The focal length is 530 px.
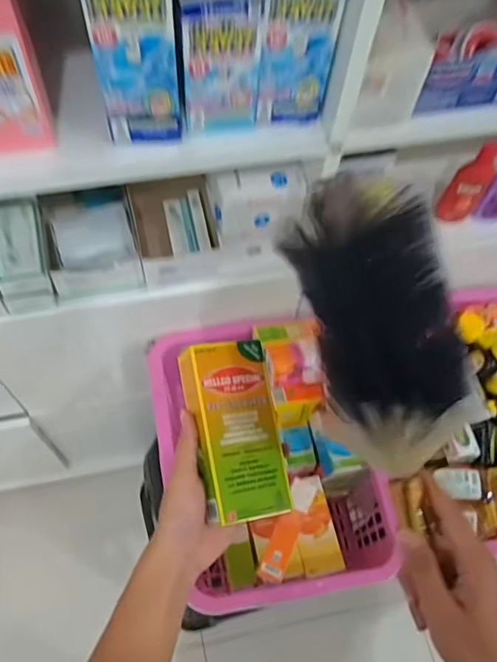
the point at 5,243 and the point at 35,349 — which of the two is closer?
the point at 5,243

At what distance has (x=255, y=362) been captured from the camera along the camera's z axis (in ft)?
1.411

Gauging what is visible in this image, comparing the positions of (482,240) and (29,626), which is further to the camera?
(29,626)

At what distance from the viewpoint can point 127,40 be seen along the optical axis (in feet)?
1.640

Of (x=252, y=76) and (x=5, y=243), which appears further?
(x=5, y=243)

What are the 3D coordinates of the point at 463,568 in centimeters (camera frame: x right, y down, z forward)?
(13.8, 15.4, 33.2)

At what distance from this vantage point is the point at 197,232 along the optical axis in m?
0.781

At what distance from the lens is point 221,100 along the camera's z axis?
0.570 metres

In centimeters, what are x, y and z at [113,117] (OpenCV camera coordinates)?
(-13.6, -21.0, 56.2)

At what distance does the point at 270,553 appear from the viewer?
0.689m

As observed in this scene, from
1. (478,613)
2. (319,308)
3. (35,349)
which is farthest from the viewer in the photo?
(35,349)

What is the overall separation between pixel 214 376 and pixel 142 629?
0.624ft

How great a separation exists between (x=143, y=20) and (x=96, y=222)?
33.5 cm

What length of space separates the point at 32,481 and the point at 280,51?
1121 mm

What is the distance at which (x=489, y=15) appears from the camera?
660mm

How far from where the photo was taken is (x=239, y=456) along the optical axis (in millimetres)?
400

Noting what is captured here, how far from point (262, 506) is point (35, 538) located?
3.560 ft

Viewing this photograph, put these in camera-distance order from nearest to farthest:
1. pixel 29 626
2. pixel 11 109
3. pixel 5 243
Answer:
pixel 11 109 < pixel 5 243 < pixel 29 626

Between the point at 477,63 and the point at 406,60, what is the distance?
94mm

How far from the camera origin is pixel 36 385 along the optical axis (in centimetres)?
88.5

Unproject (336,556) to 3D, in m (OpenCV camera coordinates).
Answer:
(0.127, 0.328, 0.740)

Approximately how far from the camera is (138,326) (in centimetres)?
85.2

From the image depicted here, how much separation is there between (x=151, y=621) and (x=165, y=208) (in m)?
0.596
